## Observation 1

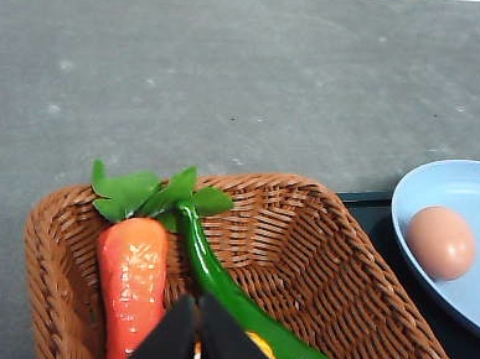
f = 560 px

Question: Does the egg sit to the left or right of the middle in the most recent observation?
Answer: right

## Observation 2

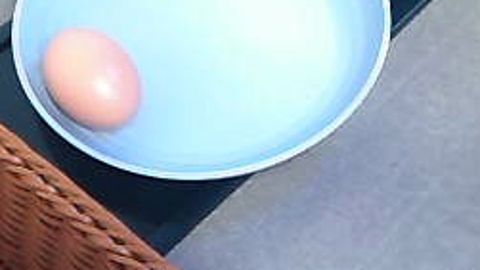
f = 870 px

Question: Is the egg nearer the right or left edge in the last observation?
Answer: left

